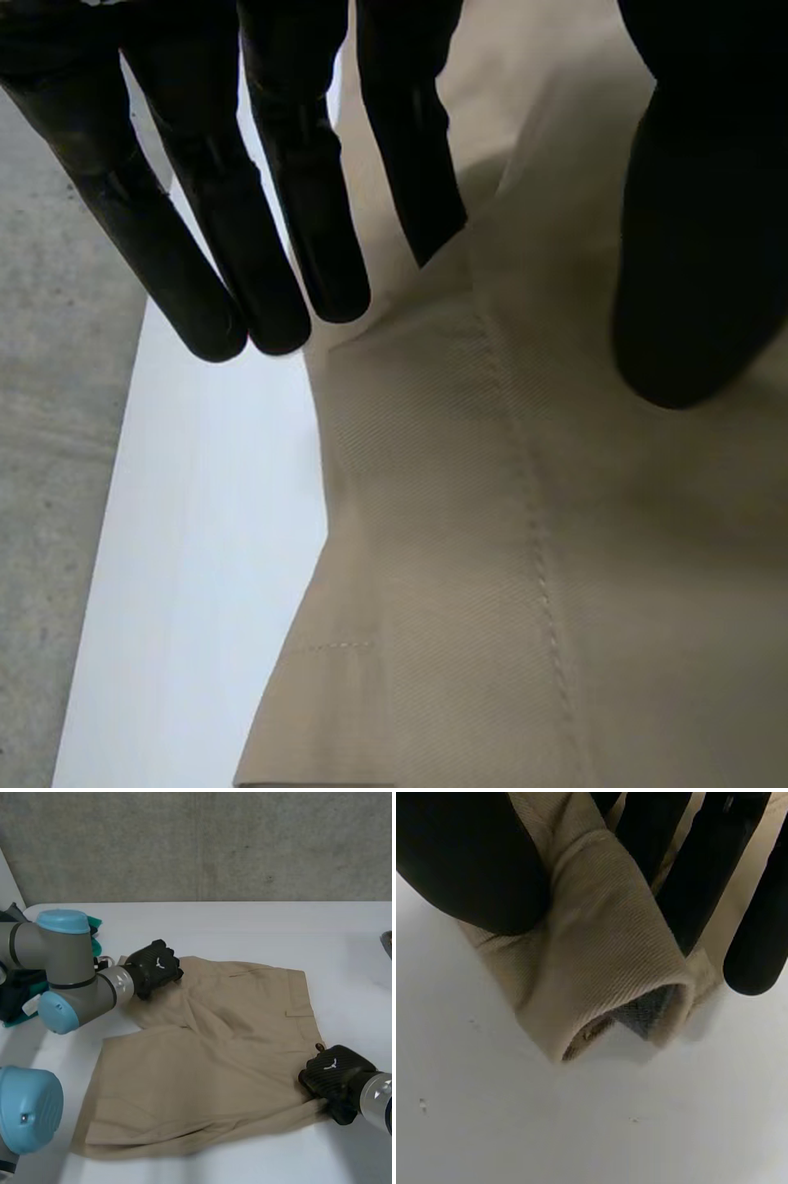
How far away from the viewer does the spot at pixel (606, 1176) sit (meters)? Tell me briefly.
Estimated at 0.120 meters.
What's the distance from my viewpoint to the spot at pixel (767, 937) (meters)? Tell me briefly.
0.117 meters, roughly.
delta depth the spot at pixel (711, 878) vs the spot at pixel (519, 1175) (meters)? Tell me briefly.
About 0.025 meters.
